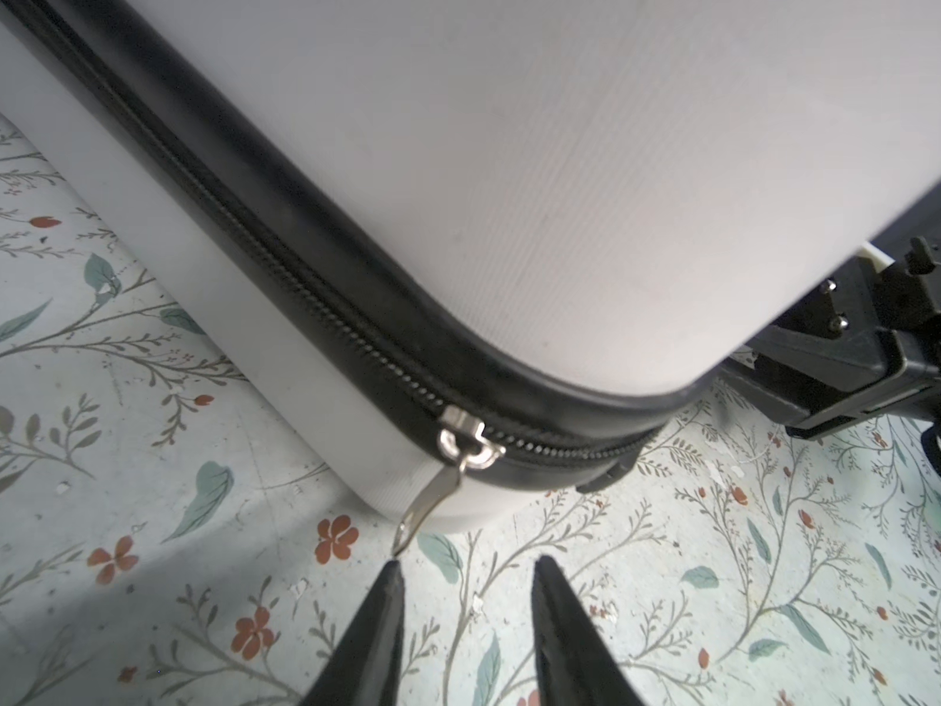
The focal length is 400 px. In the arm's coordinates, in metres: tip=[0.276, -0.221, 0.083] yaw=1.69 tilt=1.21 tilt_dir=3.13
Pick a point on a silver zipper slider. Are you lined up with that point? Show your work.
Silver zipper slider: at (461, 425)
Where the gripper would land if lowered vertically: (396, 633)
Error right in the image ≈ -0.014 m, after correcting for the viewing angle (in raw pixels, the point is right of the landing spot)
Error up in the image ≈ 0.017 m
Image right, in the arm's axes = (cos(yaw), sin(yaw)) = (cos(1.69), sin(1.69)) = (-0.119, 0.993)
Image up, in the arm's axes = (-sin(yaw), cos(yaw)) = (-0.993, -0.119)
Move = error right · image right + error up · image up = -0.014 · (-0.119, 0.993) + 0.017 · (-0.993, -0.119) = (-0.015, -0.016) m
Goal = tip + move = (0.276, -0.221) + (-0.015, -0.016) = (0.261, -0.237) m
Length of the move = √((-0.015)² + (-0.016)²) = 0.022 m
Lined up (within 0.02 m)? 0.022 ≥ 0.02, so no
